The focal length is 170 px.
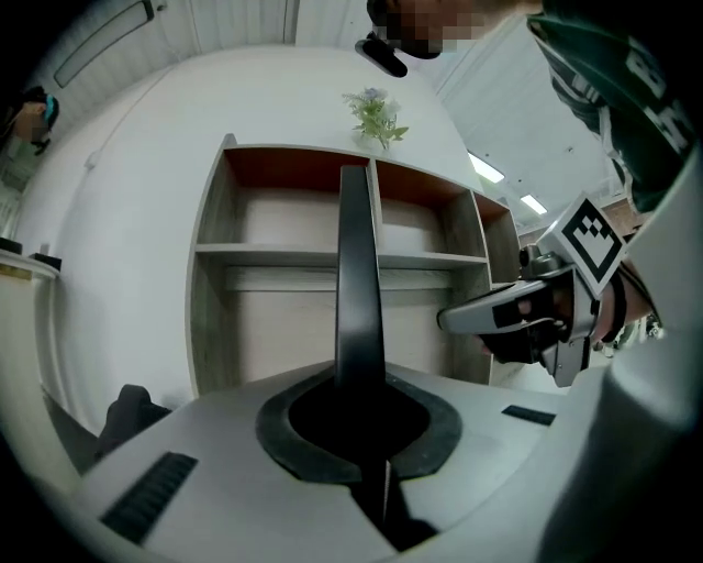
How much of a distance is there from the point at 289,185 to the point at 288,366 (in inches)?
17.86

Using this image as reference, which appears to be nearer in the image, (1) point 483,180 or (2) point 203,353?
(2) point 203,353

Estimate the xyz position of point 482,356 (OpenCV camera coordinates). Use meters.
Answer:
(0.363, 0.214, 0.370)

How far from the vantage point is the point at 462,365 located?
0.428 meters

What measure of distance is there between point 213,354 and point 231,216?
0.997 ft

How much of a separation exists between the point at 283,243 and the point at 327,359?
0.971ft

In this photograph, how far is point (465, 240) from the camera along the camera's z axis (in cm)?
43.9

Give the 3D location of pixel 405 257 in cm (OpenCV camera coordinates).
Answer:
(10.6, -4.5, 31.8)

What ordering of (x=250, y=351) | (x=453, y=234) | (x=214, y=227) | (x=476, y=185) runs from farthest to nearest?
(x=476, y=185), (x=453, y=234), (x=250, y=351), (x=214, y=227)

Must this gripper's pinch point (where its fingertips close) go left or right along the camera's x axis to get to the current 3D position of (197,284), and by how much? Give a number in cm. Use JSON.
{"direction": "left", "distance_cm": 26.6}

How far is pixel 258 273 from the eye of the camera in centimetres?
34.3

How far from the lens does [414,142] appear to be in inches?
22.05

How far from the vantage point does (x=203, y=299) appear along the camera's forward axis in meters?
0.235

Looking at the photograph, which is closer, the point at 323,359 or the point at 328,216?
the point at 323,359

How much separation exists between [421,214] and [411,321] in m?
0.341

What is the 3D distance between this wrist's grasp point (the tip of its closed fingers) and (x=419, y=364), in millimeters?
415

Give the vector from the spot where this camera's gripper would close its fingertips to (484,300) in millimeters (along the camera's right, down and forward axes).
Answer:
(113, -35, 17)

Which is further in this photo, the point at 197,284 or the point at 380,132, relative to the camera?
the point at 380,132

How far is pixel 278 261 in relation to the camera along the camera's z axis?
1.009 ft

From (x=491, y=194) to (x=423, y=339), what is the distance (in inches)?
161.13

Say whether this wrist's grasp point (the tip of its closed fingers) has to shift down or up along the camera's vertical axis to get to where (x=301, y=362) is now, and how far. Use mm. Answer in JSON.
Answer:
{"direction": "down", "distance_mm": 137}

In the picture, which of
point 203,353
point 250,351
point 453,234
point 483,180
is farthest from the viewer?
point 483,180

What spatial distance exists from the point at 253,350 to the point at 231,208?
33.2 centimetres

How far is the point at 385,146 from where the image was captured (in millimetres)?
426

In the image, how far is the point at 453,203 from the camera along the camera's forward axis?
1.533 ft

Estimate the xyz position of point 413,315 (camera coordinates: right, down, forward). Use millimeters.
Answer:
(171, 97, 445)

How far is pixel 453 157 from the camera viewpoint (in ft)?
2.044
